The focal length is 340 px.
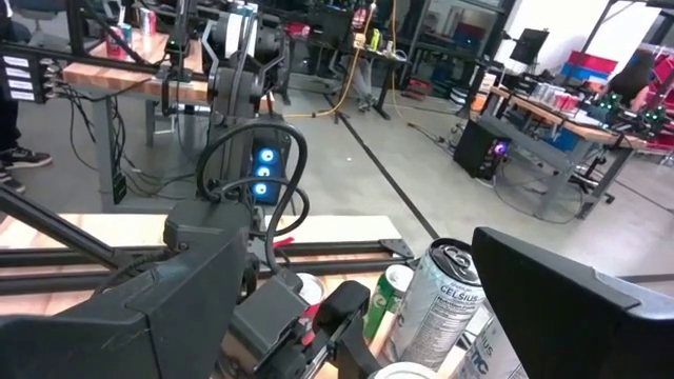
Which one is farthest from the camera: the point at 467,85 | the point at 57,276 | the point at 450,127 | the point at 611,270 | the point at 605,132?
the point at 467,85

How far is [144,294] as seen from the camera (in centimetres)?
6.4

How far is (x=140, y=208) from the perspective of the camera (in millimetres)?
1591

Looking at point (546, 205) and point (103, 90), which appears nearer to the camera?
point (103, 90)

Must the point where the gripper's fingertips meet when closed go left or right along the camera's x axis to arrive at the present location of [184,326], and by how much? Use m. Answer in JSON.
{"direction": "left", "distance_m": 0.042}

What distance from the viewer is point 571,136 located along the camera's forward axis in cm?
304.0

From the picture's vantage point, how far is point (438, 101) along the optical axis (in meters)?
5.241

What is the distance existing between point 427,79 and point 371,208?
11.494ft

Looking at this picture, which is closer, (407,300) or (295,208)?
(407,300)

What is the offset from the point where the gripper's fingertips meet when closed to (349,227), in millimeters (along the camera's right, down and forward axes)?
(21, 79, 684)

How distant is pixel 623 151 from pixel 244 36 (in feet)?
11.525

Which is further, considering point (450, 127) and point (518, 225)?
point (450, 127)

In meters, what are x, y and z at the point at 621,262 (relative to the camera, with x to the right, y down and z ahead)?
(2.126, 0.574, 2.513)

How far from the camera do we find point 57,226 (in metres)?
0.443

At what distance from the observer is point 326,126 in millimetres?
3615

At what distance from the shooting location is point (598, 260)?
2470 mm

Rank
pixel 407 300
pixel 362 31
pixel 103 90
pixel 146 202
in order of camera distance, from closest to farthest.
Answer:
pixel 407 300, pixel 103 90, pixel 146 202, pixel 362 31

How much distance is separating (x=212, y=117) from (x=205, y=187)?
6.7 cm

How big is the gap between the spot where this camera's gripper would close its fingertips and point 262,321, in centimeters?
13.2

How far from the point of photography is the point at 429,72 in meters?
5.150

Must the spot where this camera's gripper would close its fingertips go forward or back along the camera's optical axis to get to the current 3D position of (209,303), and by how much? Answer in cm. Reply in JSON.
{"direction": "back", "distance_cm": 2.8}

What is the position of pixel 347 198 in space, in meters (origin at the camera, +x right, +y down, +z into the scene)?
(0.083, 0.093, 2.463)

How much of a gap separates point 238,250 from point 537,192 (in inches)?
145.67

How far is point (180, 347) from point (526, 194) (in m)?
3.645

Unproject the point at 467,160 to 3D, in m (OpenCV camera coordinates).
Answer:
(1.296, -0.246, 3.367)

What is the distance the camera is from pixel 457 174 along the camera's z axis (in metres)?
3.292

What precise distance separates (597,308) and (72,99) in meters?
1.740
